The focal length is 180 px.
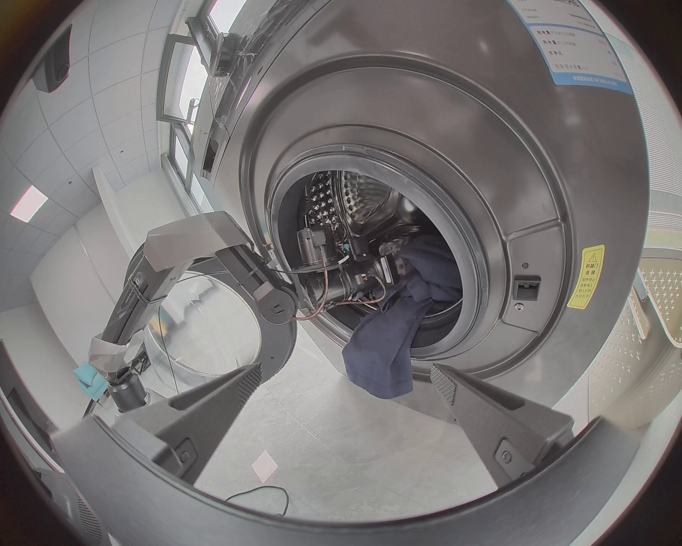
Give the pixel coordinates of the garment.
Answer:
[383,341]

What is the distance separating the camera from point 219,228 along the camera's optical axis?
21.7cm

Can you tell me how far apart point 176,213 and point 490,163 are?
3.975m

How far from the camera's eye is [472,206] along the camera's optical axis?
106 mm

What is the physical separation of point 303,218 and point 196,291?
261 millimetres

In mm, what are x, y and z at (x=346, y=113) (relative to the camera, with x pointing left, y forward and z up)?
(-4, 115, 122)

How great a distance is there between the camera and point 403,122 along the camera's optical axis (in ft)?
0.323

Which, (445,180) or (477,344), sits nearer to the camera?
(445,180)

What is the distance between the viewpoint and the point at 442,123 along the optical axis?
85 mm

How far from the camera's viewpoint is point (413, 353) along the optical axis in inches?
10.43

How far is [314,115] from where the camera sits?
0.128 m

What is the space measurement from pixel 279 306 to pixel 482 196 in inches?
9.76

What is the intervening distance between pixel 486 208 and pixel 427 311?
0.225 metres

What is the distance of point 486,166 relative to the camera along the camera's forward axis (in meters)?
0.085

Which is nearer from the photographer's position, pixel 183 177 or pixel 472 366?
pixel 472 366

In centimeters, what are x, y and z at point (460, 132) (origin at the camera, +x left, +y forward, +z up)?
(-7.1, 8.2, 8.3)

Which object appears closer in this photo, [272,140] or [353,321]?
[272,140]

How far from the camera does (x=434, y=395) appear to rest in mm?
301
